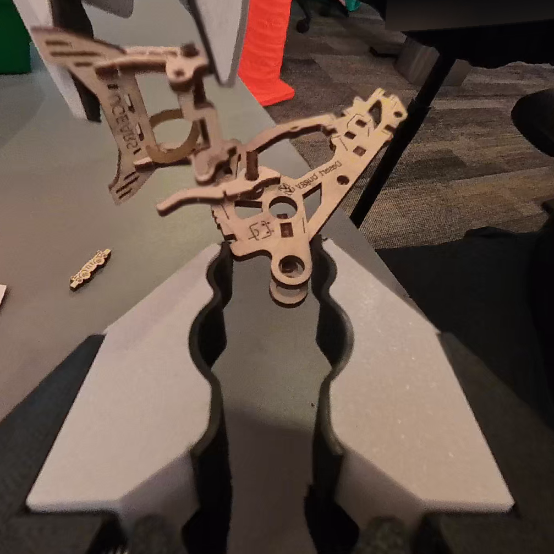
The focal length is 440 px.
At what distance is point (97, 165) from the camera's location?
29.9 centimetres

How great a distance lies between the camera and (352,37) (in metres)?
2.596

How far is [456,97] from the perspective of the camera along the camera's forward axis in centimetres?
242.8

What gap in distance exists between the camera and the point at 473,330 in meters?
0.300

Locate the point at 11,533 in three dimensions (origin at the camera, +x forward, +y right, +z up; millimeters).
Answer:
(58, -35, -34)

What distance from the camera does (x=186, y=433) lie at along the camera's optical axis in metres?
0.071

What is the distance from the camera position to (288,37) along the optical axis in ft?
7.658

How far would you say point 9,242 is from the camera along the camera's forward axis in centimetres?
24.0

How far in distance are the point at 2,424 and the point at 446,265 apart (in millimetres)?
319

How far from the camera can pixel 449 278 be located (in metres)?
0.329

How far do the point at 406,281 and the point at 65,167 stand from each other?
244mm

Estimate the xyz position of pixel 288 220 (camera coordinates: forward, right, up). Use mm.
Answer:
(143, 3, 18)

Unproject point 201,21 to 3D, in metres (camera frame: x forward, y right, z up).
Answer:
(0.111, -0.019, 0.063)

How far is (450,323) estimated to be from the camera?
11.77 inches

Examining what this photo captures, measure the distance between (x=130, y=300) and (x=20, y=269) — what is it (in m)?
0.058
